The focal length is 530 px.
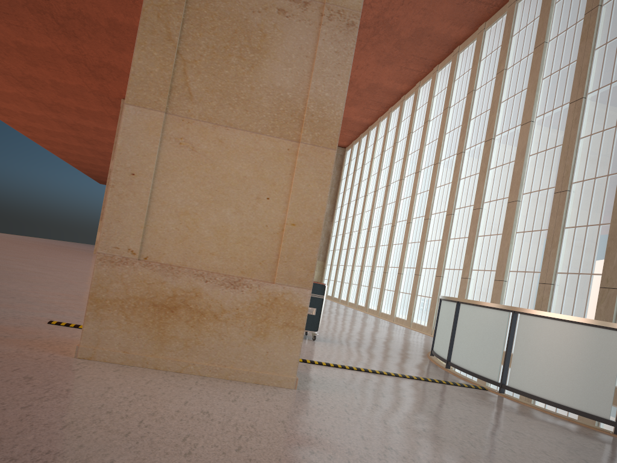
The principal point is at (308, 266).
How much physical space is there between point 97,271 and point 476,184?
23.6 meters

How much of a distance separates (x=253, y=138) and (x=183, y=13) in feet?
6.43

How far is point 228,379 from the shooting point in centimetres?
753

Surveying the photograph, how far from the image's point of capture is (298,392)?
752cm

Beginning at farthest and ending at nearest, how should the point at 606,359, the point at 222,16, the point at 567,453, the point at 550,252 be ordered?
the point at 550,252 > the point at 606,359 > the point at 222,16 > the point at 567,453

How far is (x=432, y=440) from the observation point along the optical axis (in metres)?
6.23

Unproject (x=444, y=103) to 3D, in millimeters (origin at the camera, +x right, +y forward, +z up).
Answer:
(8584, 33537, 10215)

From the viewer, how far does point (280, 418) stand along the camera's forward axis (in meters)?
6.05

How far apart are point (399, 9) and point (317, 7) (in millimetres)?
25220

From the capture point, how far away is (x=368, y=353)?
1341 cm

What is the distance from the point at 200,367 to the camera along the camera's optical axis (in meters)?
7.47

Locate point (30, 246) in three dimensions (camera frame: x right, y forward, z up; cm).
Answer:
(-2350, 4506, 166)

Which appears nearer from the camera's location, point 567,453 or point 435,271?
point 567,453

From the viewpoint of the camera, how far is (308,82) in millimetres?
7740

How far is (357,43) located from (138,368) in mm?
32672

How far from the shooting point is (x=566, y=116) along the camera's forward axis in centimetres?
2082

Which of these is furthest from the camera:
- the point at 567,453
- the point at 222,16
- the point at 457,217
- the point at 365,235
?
the point at 365,235

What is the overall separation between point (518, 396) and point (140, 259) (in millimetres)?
17609

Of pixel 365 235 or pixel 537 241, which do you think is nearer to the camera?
pixel 537 241

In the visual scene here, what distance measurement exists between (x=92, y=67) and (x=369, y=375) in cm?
4967

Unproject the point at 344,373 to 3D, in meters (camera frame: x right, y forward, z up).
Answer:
(0.67, 9.82, -1.97)

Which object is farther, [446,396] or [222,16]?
[446,396]

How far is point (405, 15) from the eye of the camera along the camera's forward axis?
30.6 meters
